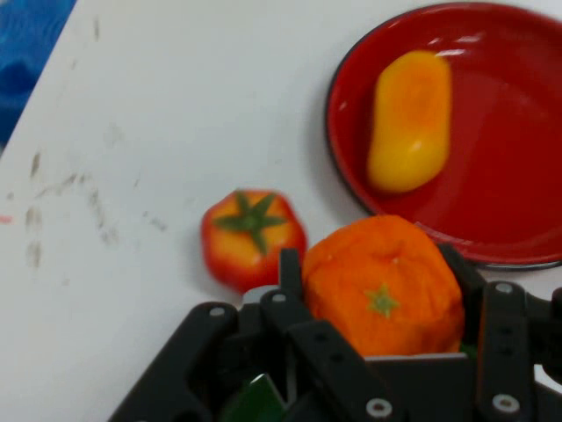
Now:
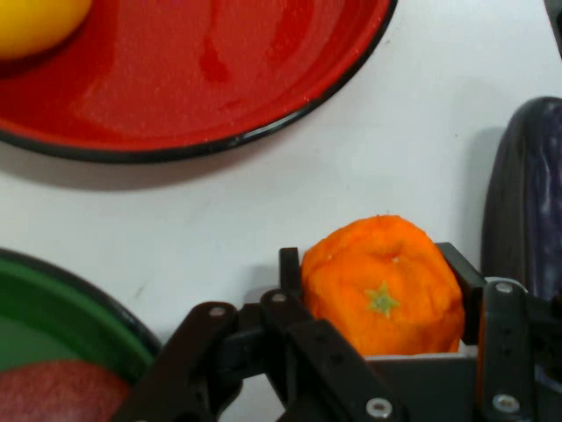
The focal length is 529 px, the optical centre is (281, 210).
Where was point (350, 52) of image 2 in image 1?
out of view
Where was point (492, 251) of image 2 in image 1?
out of view
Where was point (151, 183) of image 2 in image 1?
hidden
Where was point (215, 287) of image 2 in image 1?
hidden
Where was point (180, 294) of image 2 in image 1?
hidden
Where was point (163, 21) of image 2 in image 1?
[475, 171]
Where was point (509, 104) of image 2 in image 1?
out of view
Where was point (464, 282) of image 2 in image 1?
on the gripper
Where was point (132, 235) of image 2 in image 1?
hidden
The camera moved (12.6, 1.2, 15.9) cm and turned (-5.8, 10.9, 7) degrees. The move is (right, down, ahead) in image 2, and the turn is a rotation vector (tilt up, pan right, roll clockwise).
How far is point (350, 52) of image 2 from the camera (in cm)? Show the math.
Match in image 1: out of view, so can't triangulate
Depth by eye ≈ 24.2 cm
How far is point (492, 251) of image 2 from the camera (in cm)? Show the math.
Match in image 1: out of view, so can't triangulate
Depth by eye ≈ 24.1 cm
